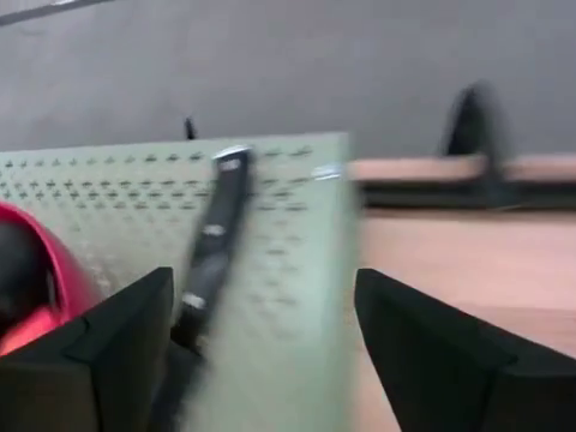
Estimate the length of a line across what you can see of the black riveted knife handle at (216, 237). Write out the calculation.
True size ≈ 10.8 cm
Edges: (190, 348), (239, 147)
Size in pixels = √((239 − 190)² + (348 − 147)²) = 207 px
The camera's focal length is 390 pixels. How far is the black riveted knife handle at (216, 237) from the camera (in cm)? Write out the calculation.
Depth = focal length × true size ÷ size in pixels = 390 × 10.8 ÷ 207 = 20.3 cm
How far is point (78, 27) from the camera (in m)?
1.92
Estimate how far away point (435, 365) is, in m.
0.07
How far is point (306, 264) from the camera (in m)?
0.19
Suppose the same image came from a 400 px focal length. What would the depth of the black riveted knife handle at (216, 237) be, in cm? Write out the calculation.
Depth = focal length × true size ÷ size in pixels = 400 × 10.8 ÷ 207 = 20.9 cm
